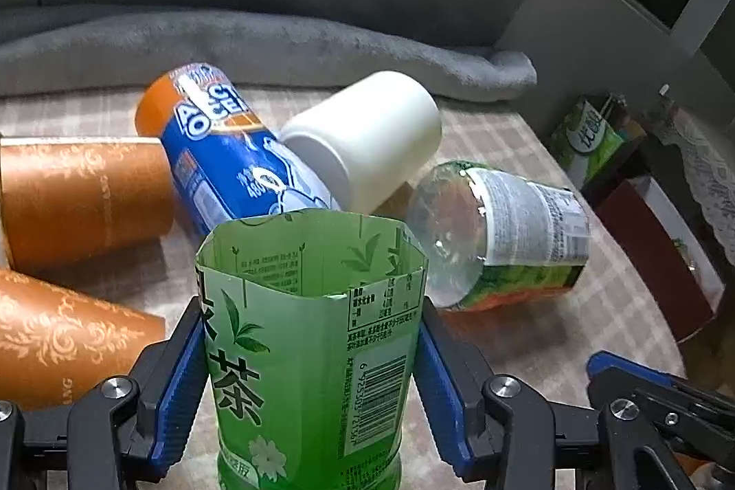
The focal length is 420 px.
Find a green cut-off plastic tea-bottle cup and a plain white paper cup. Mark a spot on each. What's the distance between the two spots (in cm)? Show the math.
Green cut-off plastic tea-bottle cup: at (290, 342), depth: about 8.5 cm
Plain white paper cup: at (374, 135), depth: about 23.0 cm
Gap in the image plane: about 7.5 cm
Depth gap = 23.0 - 8.5 = 14.5 cm
Total distance = sqrt(gap in the image plane^2 + depth gap^2) = sqrt(7.5^2 + 14.5^2) = 16.3 cm
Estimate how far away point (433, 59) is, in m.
0.367
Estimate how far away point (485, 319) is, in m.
0.247
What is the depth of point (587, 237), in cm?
22.0
